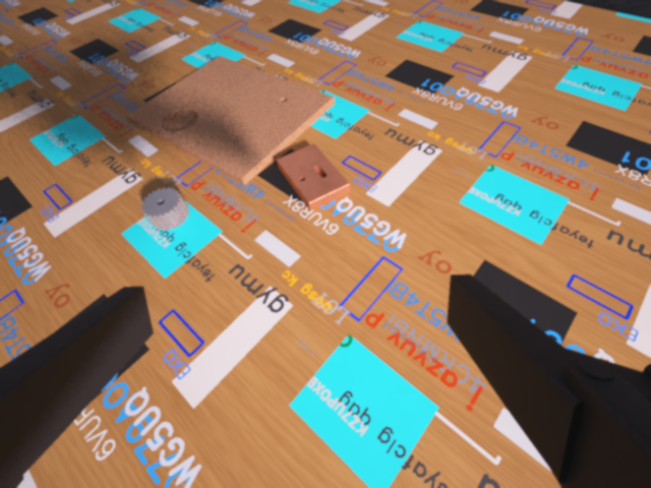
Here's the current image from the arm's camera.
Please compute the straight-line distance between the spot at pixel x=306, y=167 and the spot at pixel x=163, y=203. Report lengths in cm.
13.0cm.
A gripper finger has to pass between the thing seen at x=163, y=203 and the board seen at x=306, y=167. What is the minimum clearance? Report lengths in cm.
9.3cm.
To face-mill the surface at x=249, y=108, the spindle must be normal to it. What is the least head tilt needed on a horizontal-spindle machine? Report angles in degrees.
90 deg.
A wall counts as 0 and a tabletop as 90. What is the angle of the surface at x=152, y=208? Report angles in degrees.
90 deg.
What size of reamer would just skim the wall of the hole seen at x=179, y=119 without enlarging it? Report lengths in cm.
4.0cm.
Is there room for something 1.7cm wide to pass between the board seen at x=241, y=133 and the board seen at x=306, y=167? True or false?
False.
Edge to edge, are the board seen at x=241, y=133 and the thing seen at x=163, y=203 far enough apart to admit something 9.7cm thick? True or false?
False.
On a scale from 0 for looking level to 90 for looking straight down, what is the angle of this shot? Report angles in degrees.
56 deg.
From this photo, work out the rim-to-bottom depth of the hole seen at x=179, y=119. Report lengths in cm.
0.8cm.
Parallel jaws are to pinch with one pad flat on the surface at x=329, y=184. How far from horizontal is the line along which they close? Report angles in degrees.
90 deg.
